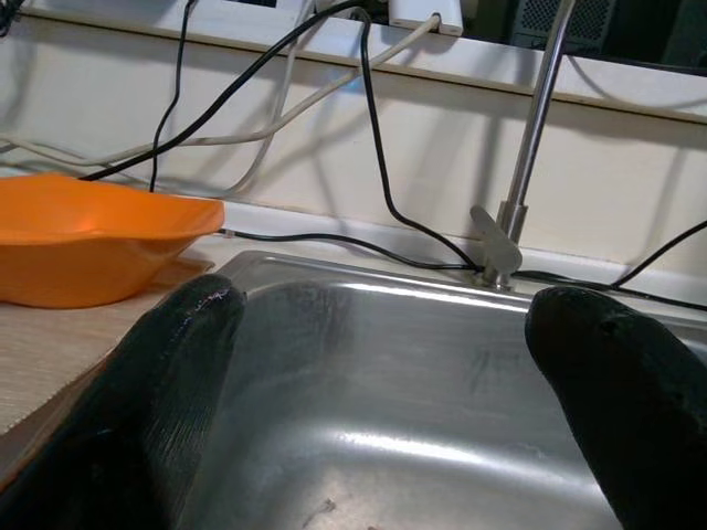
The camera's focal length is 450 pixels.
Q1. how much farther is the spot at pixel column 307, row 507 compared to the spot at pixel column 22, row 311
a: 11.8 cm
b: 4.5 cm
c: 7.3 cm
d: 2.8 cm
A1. a

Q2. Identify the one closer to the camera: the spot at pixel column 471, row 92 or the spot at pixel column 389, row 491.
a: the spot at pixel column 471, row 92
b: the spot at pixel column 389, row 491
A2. b

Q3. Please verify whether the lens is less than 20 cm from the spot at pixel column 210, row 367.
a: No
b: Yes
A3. b

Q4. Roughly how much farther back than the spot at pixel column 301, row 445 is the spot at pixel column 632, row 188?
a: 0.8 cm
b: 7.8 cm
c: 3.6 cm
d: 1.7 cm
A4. b

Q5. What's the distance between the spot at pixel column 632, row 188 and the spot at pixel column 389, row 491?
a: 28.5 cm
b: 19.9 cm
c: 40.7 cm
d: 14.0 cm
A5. c

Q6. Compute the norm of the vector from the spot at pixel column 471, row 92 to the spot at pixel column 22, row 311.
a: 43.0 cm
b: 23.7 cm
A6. a

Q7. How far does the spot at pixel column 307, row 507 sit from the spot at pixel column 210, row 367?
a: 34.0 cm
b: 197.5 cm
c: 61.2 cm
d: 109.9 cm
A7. a

